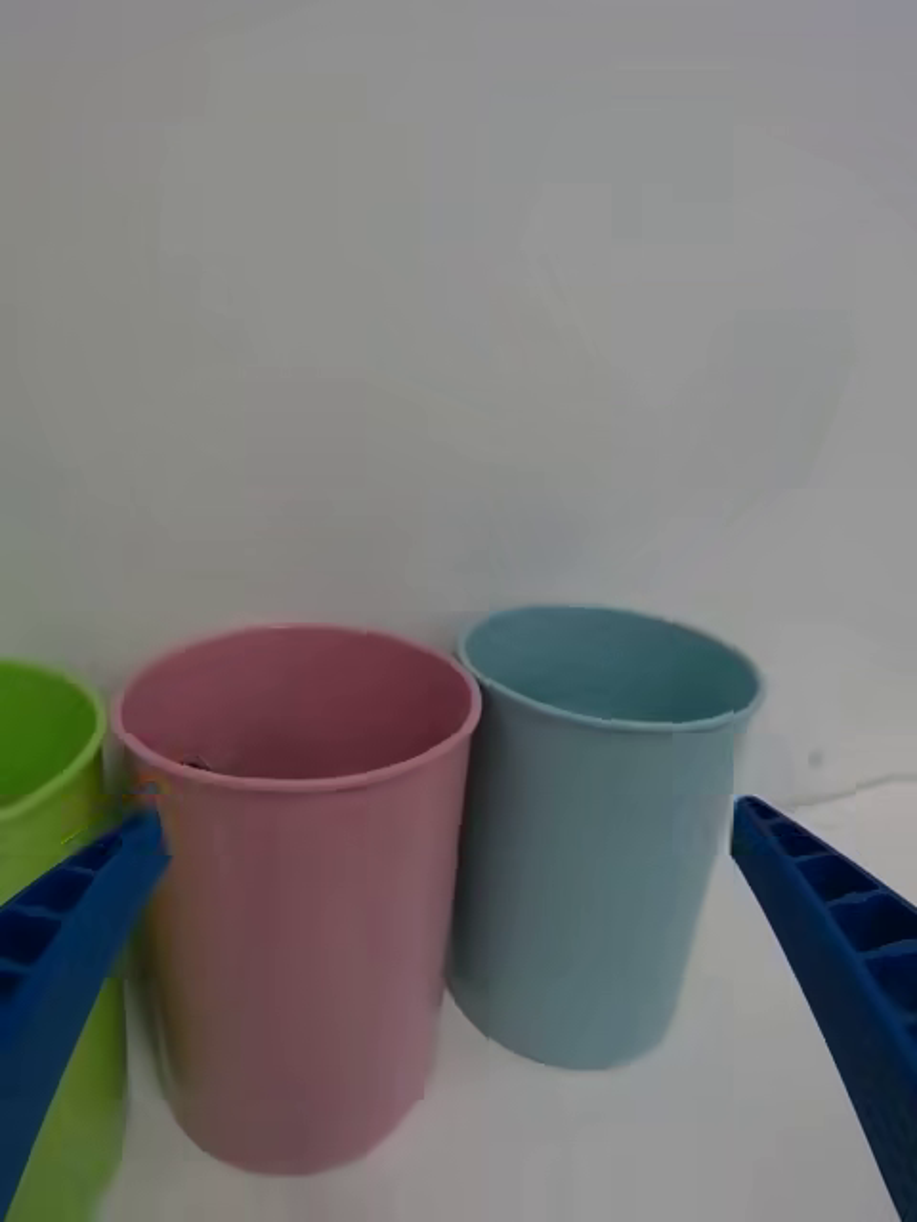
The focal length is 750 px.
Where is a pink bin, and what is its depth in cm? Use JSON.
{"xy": [295, 919], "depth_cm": 29.7}
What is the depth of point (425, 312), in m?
0.402
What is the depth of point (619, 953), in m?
0.387
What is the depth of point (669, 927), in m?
0.395
